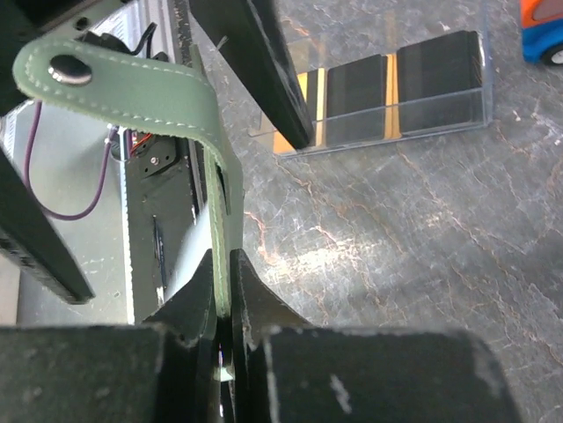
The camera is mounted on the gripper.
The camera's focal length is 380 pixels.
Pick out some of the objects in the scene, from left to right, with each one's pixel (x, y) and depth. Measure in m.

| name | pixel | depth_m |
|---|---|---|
| black rectangular block | [356, 90] | 0.367 |
| clear plastic box | [407, 69] | 0.341 |
| black rectangular block | [429, 72] | 0.328 |

